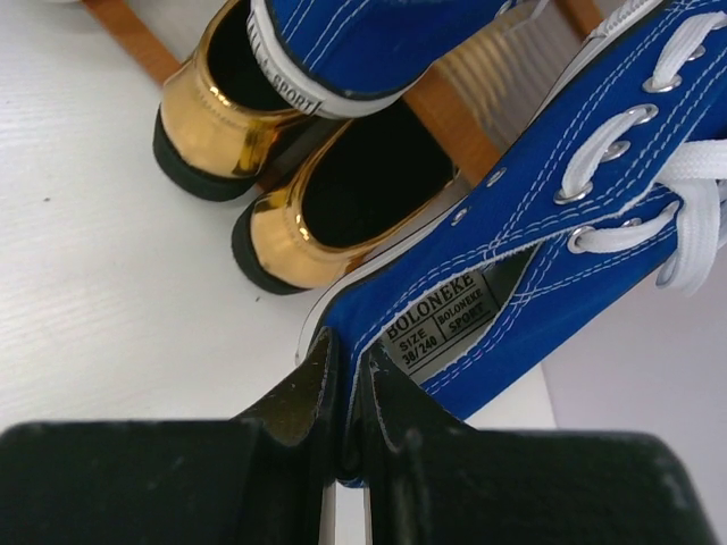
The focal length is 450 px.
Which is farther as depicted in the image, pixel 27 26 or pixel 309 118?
pixel 27 26

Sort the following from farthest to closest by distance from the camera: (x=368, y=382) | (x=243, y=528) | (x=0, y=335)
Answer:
(x=0, y=335) → (x=368, y=382) → (x=243, y=528)

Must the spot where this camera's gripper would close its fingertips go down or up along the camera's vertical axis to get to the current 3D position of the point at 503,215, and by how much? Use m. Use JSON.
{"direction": "up", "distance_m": 0.038}

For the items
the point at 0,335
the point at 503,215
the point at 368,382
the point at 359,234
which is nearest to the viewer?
the point at 368,382

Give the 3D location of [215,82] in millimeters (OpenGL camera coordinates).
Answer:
(-66, 87, -198)

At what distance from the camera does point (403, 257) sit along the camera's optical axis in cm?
13.6

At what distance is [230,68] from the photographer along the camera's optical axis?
20.3cm

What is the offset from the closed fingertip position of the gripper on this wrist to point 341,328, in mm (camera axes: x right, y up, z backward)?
(-3, 5, 18)

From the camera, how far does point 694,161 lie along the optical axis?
0.135 meters

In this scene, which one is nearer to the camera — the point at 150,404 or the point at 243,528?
the point at 243,528

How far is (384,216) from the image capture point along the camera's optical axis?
24.4 centimetres

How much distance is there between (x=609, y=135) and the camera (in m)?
0.132

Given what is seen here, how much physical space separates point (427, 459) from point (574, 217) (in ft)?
0.391

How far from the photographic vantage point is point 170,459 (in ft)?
0.104

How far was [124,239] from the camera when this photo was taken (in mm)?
290

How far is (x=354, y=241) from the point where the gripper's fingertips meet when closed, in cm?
8.7

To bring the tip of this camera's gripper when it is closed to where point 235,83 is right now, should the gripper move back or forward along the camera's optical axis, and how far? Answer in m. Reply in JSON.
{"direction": "forward", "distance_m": 0.054}

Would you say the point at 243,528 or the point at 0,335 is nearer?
the point at 243,528

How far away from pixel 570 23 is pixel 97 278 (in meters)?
0.329

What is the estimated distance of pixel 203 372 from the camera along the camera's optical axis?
30.7 centimetres

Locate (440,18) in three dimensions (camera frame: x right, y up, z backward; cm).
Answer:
(2.5, 8.3, -14.2)

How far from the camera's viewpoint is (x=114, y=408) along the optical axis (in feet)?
0.927

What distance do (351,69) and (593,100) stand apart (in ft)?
0.255

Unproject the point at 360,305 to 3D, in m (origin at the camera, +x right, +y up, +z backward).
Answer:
(-0.001, -0.009, -0.131)

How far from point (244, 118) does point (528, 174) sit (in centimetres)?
13.6

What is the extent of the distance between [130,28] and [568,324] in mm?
304

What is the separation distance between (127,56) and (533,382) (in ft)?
1.418
